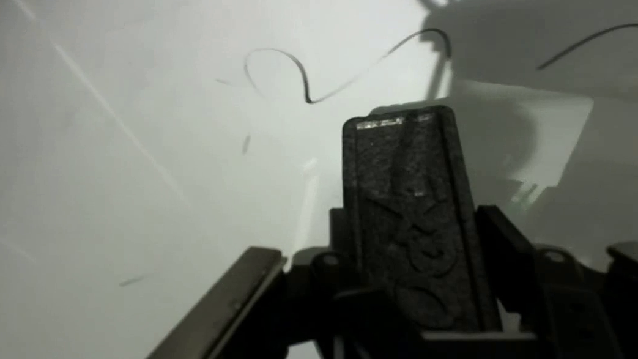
| depth at the wavy stroke at (309, 101) (centimetres) | 27 |
| depth to the point at (317, 228) (centimetres) | 22 |
| estimated depth of the point at (229, 74) (centimetres) | 31 |
| the point at (368, 201) depth (centimetres) | 16 |
| camera distance difference the point at (51, 180) vs the point at (616, 342) (centimetres) | 22 |
